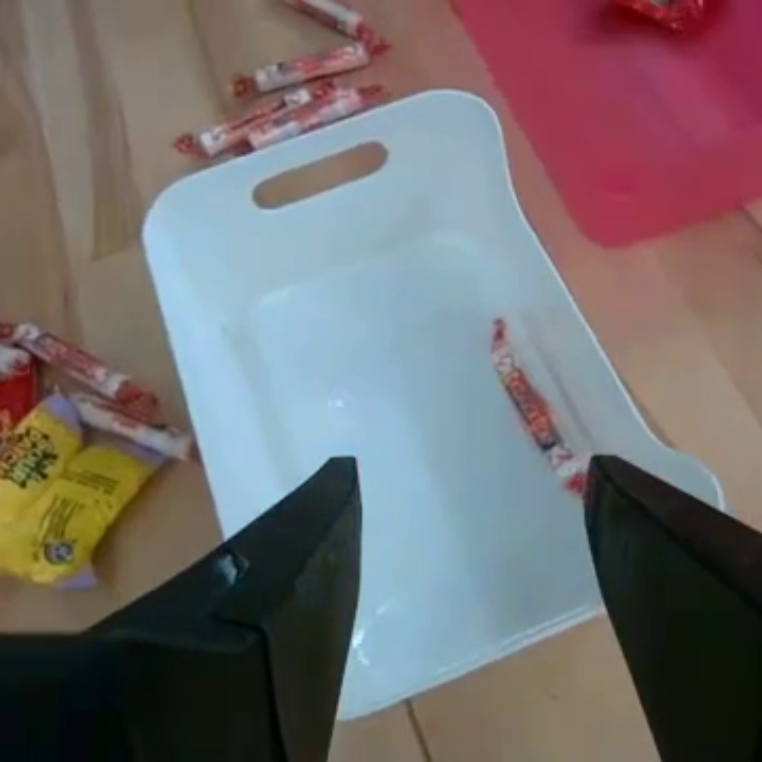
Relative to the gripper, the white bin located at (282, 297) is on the left.
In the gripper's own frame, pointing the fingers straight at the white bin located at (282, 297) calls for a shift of 7.8 cm left and 2.1 cm down.
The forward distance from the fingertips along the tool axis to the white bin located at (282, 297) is 21.7 cm.
